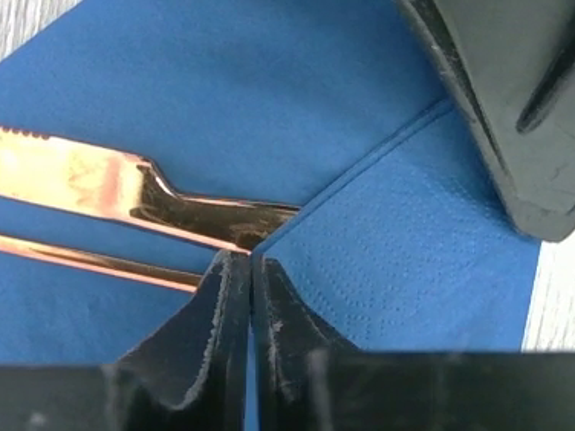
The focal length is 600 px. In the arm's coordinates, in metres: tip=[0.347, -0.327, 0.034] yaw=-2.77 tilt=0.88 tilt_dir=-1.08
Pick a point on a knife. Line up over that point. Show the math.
Knife: pixel (58, 173)
Spot straight below the gripper: (249, 269)
Offset right in the image ≈ -0.055 m
Offset up in the image ≈ 0.024 m
Image right, in the arm's axes = (cos(yaw), sin(yaw)) = (cos(-2.77), sin(-2.77)) = (-0.932, -0.363)
Image up, in the arm's axes = (-sin(yaw), cos(yaw)) = (0.363, -0.932)
Move = offset right × image right + offset up × image up = -0.055 × (-0.932, -0.363) + 0.024 × (0.363, -0.932) = (0.060, -0.002) m
Target = tip + move = (0.347, -0.327) + (0.060, -0.002) = (0.407, -0.329) m
Length of the move = √(0.060² + (-0.002)²) = 0.060 m
Lined up before moving (within 0.02 m)? 0.060 ≥ 0.02, so no
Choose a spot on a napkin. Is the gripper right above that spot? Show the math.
Napkin: pixel (239, 58)
Spot straight below the gripper: (249, 269)
Offset right in the image ≈ -0.005 m
Offset up in the image ≈ 0.056 m
Image right, in the arm's axes = (cos(yaw), sin(yaw)) = (cos(-2.77), sin(-2.77)) = (-0.932, -0.363)
Image up, in the arm's axes = (-sin(yaw), cos(yaw)) = (0.363, -0.932)
Move = offset right × image right + offset up × image up = -0.005 × (-0.932, -0.363) + 0.056 × (0.363, -0.932) = (0.025, -0.050) m
Target = tip + move = (0.347, -0.327) + (0.025, -0.050) = (0.372, -0.377) m
Length of the move = √(0.025² + (-0.050)²) = 0.056 m
Lined up (within 0.02 m)? 0.056 ≥ 0.02, so no
